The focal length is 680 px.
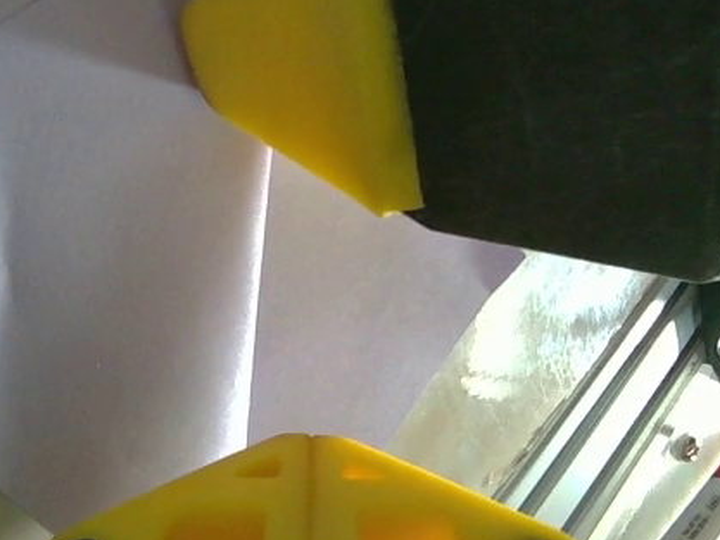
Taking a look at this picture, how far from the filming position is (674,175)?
0.064 meters

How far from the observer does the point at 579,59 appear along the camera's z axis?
2.42 inches

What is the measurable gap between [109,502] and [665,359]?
7.90 inches

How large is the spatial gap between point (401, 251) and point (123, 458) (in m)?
0.063

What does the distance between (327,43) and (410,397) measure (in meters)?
0.096

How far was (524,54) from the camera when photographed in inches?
2.46

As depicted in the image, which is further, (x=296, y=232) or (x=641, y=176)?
(x=296, y=232)

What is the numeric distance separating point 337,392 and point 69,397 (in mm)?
53

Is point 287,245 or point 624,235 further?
point 287,245

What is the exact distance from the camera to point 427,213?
0.075 meters

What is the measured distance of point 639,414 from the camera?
0.240m

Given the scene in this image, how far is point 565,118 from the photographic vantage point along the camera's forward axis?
0.065 meters

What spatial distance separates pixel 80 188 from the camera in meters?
0.086

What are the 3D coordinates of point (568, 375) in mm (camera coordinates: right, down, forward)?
(58, 29, 197)

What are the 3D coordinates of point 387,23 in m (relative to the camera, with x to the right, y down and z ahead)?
(0.003, -0.023, 0.064)

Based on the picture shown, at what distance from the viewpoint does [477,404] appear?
16.8cm
